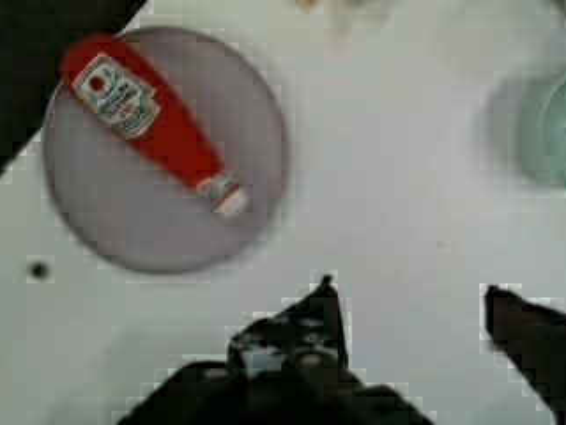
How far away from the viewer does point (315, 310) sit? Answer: About 137 millimetres
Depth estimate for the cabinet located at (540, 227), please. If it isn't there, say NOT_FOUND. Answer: NOT_FOUND
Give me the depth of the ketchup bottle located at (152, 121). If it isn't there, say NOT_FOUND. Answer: About 501 millimetres
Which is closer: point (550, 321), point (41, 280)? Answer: Point (550, 321)
